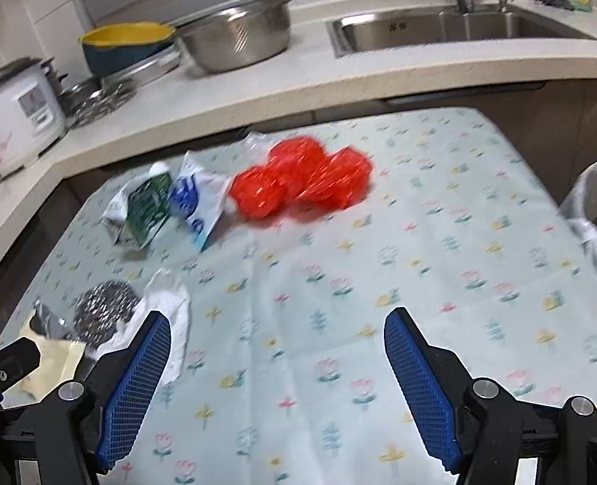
What depth would a depth sensor at the camera report for the surface at <327, 184> (cm)? Format: JSON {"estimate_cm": 35.1}
What depth would a depth sensor at the camera report for the surface at <353, 12> (cm)? Format: JSON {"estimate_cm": 87.6}
What depth would a depth sensor at the camera report for the surface at <384, 71> (cm)? Format: JSON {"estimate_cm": 47.7}
What depth would a depth sensor at the camera report for the surface at <305, 373> (cm)? Format: JSON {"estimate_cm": 25.2}
What depth would a depth sensor at the camera report for the surface at <135, 372> (cm)? Format: JSON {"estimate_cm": 8.7}
What depth would a depth sensor at the camera report for the surface at <195, 220> (cm)? Format: JSON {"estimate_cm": 39.6}
